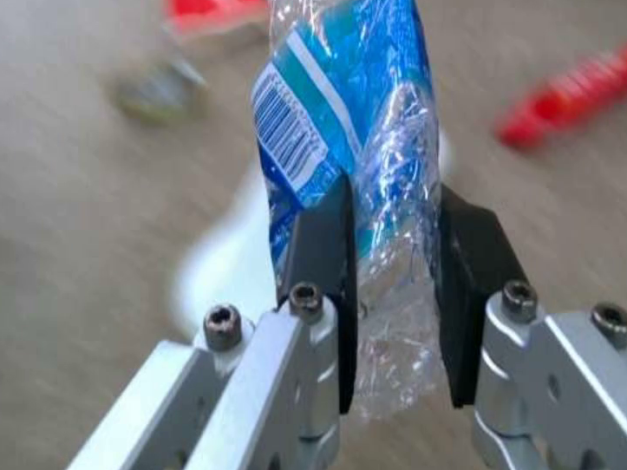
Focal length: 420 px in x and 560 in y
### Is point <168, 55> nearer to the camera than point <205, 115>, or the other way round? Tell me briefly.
Point <205, 115>.

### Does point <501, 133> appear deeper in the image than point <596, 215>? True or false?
true

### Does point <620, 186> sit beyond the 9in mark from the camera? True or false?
true

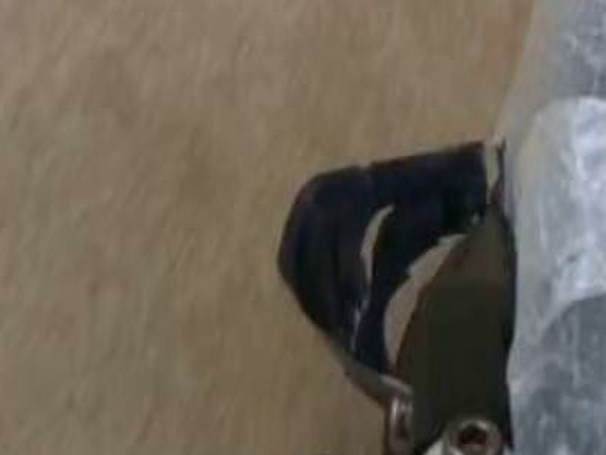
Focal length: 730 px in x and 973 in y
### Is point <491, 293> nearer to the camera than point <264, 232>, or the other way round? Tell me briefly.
Point <491, 293>.

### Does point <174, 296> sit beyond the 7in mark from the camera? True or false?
true

